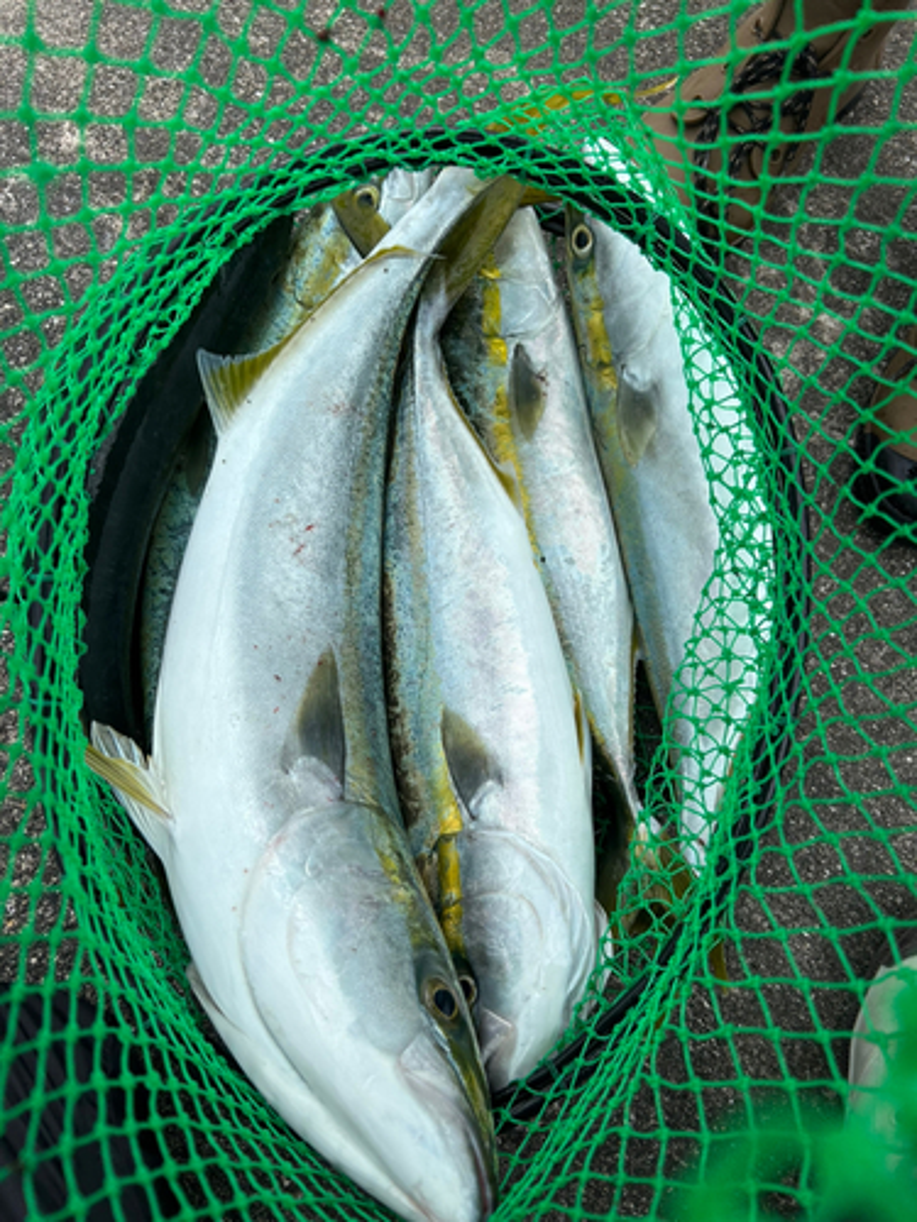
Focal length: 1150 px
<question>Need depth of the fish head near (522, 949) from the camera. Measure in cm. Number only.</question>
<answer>67</answer>
